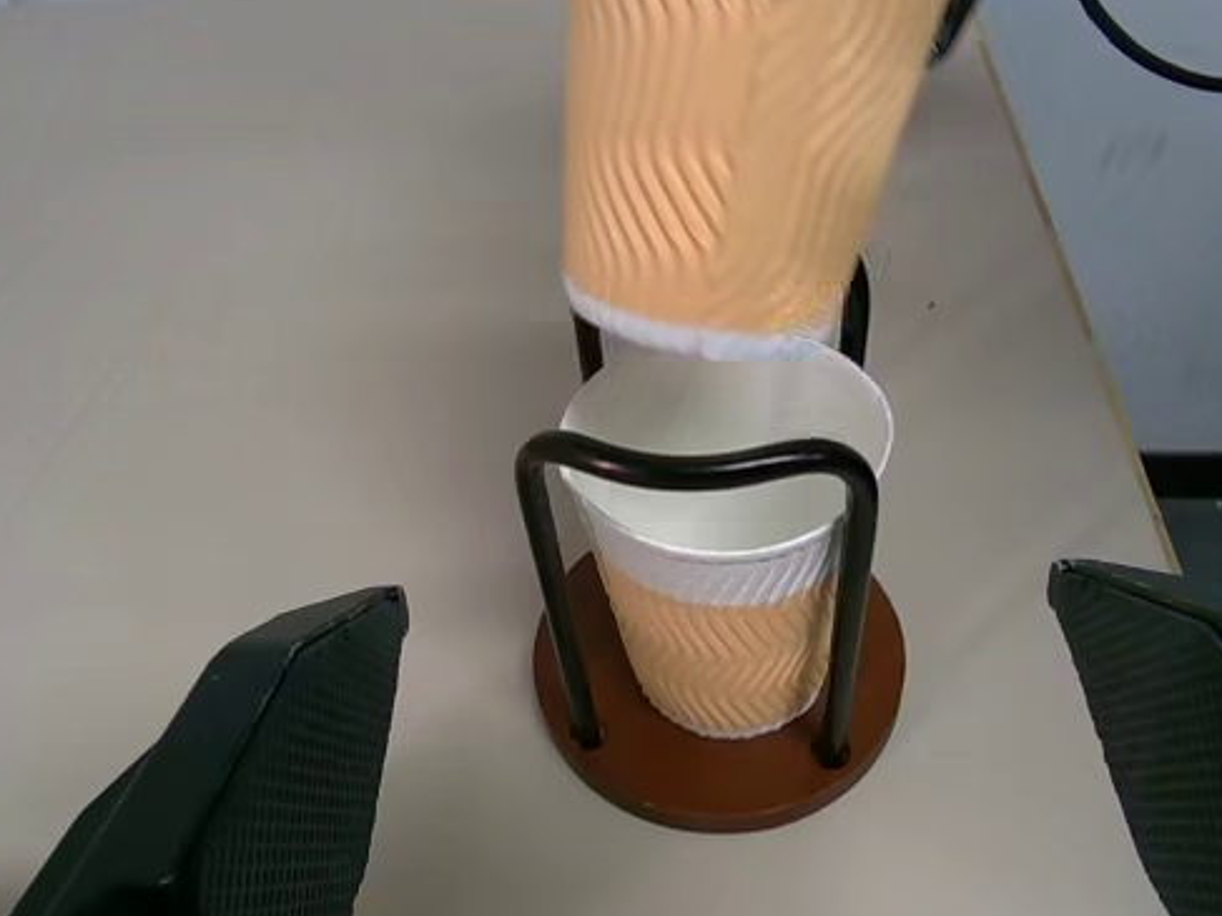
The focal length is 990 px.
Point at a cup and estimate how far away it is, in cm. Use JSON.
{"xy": [751, 16], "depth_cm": 14.0}
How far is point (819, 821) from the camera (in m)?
0.25
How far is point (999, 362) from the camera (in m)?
0.36
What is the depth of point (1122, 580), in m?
0.09
